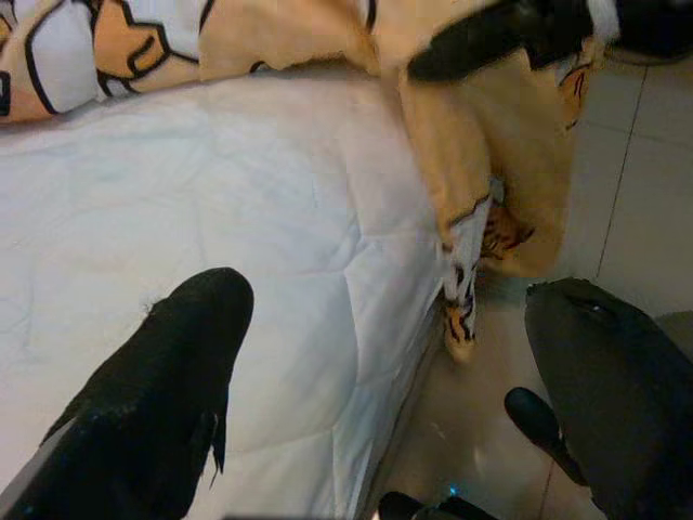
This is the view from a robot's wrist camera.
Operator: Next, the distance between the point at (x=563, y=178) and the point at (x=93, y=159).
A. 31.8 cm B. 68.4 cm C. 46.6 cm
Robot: C. 46.6 cm
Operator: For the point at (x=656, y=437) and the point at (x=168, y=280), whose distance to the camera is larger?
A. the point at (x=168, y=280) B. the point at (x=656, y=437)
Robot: A. the point at (x=168, y=280)
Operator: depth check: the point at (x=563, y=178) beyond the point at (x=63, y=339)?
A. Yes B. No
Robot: A. Yes
